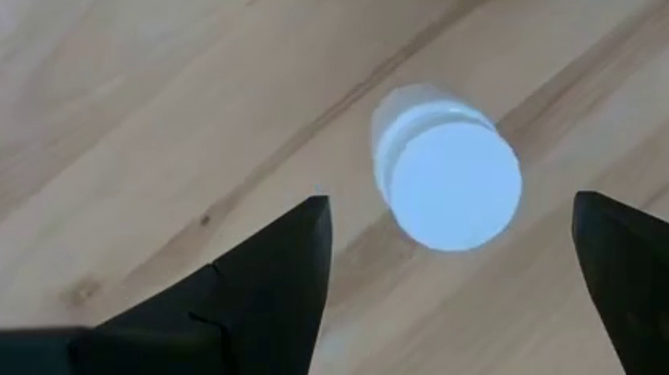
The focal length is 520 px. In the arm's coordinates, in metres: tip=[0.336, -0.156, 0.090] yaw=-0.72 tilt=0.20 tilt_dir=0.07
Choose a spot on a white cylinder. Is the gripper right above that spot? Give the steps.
White cylinder: pixel (445, 161)
Spot straight below the gripper: (427, 174)
Offset right in the image ≈ 0.005 m
Offset up in the image ≈ 0.004 m
Image right, in the arm's axes = (cos(yaw), sin(yaw)) = (cos(-0.72), sin(-0.72)) = (0.752, -0.659)
Image up, in the arm's axes = (-sin(yaw), cos(yaw)) = (0.659, 0.752)
Move = offset right × image right + offset up × image up = 0.005 × (0.752, -0.659) + 0.004 × (0.659, 0.752) = (0.006, 0.000) m
Target = tip + move = (0.336, -0.156) + (0.006, 0.000) = (0.342, -0.156) m
Distance to move = √(0.006² + 0.000²) = 0.006 m
Lined up (within 0.02 m)? 0.006 < 0.02, so yes
